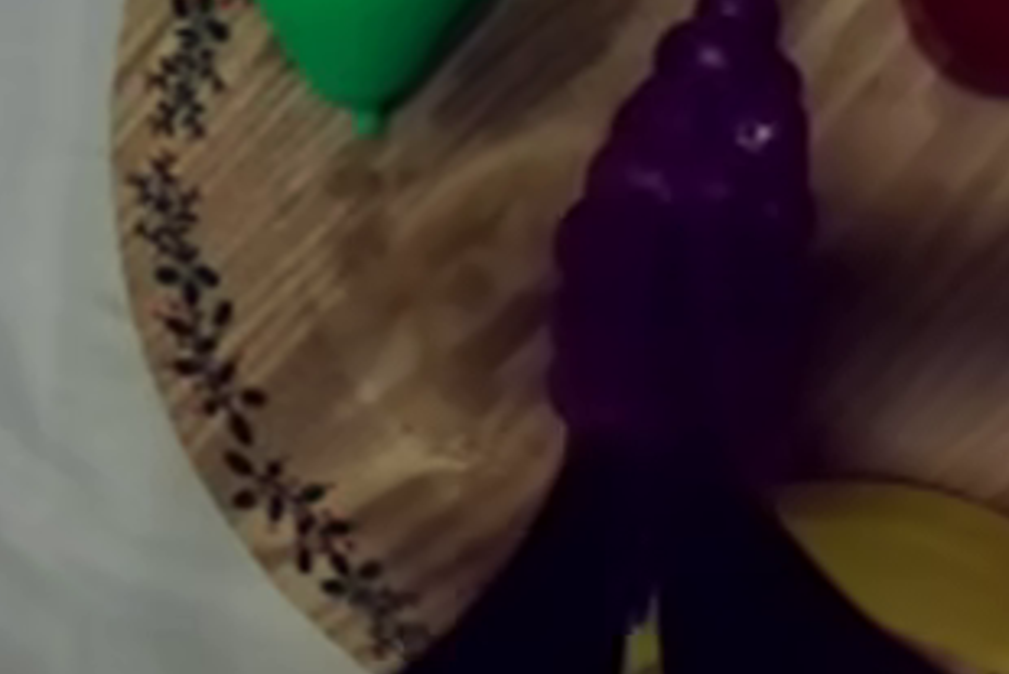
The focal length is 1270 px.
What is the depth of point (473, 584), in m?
0.329
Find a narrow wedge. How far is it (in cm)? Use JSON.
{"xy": [952, 587], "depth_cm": 26.5}
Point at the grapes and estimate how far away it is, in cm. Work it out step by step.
Location: (691, 213)
Edges: (566, 219), (813, 231)
Span in pixels = sqrt((813 - 566)**2 + (231 - 219)**2) = 247 px
Actual span ~ 5.1 cm
Depth = focal length * actual span / span in pixels = 1270 * 5.1 / 247 = 26.2 cm
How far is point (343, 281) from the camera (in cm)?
33.0
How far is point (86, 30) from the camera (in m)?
0.344
